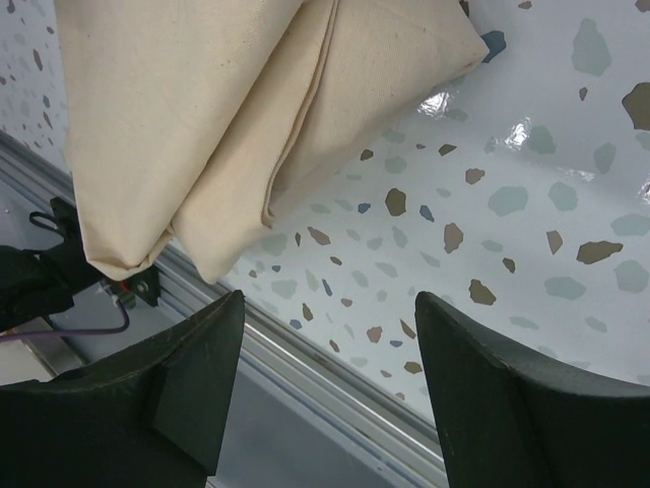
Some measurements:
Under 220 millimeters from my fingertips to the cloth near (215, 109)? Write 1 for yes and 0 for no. 1
